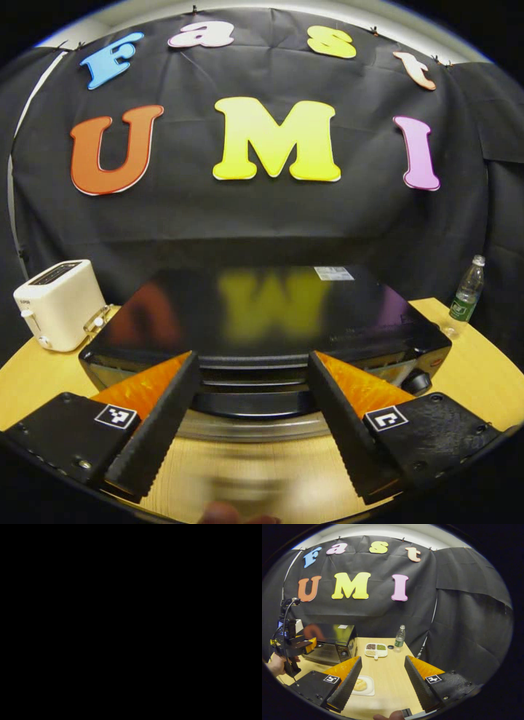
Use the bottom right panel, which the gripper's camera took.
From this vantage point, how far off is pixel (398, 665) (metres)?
roughly 0.454 metres
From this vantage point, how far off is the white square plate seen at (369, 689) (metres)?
roughly 0.265 metres
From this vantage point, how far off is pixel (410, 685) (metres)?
roughly 0.312 metres
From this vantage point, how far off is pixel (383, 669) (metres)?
roughly 0.413 metres
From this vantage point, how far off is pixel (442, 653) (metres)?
roughly 0.754 metres
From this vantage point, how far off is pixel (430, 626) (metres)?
roughly 1.004 metres
